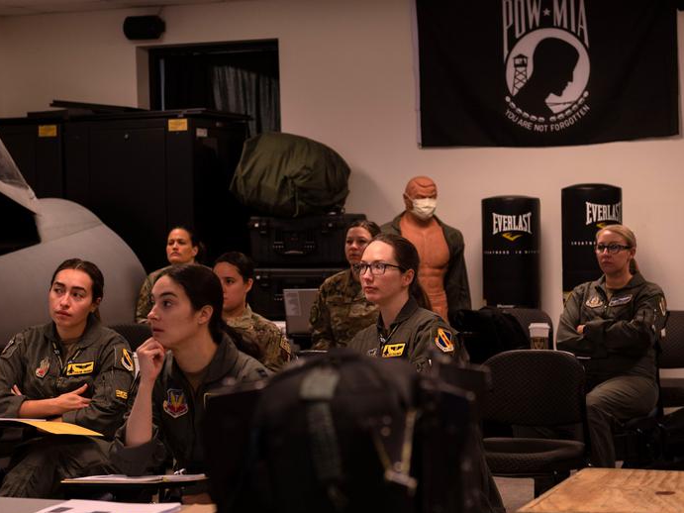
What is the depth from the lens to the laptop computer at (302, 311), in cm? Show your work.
Opposite edges: (302, 288), (302, 334)
Actual size parallel to the image plane ≈ 28.7 cm
Apparent size = 334 - 288 = 46 px
Focal length ≈ 1150 px
Distance from the camera = focal length × actual size / apparent size = 1150 × 28.7 / 46 = 717.5 cm
